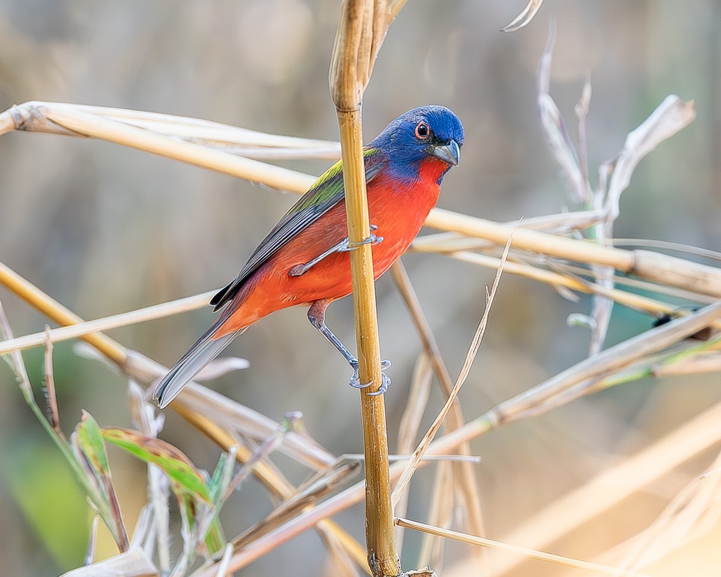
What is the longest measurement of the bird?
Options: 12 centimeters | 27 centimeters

12 centimeters

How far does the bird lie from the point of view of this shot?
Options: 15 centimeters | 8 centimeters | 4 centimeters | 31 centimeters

31 centimeters

